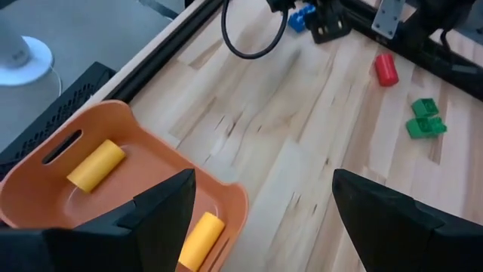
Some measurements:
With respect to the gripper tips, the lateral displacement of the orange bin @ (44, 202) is 0.22 m left.
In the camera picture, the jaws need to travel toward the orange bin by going down.
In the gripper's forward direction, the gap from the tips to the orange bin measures 0.12 m.
